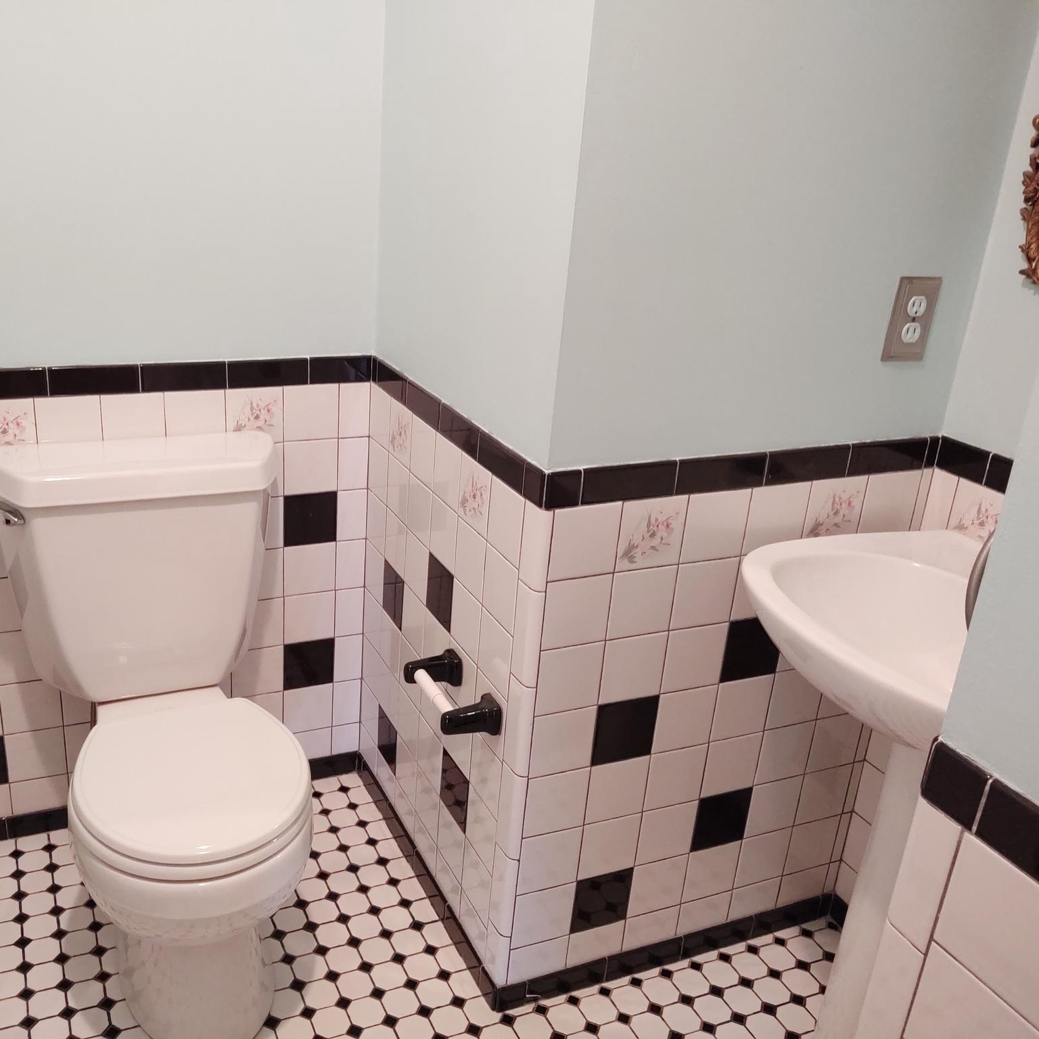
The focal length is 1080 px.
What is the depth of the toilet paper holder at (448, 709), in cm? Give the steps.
Endpoints: (437, 654), (494, 735)
True span ≈ 15.8 cm
Apparent span = √((494 − 437)² + (735 − 654)²) = 99 px
Depth = focal length × true span / apparent span = 1080 × 15.8 / 99 = 172.4 cm
